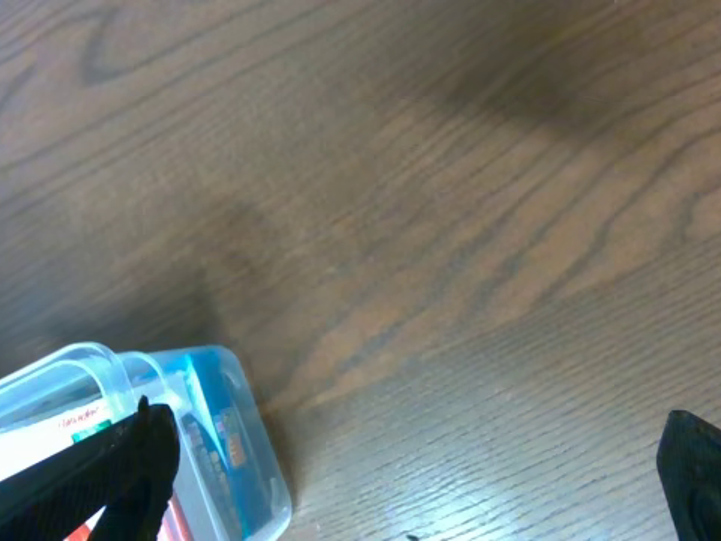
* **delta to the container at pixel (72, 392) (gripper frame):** 158 millimetres to the left / 72 millimetres down / 104 millimetres forward
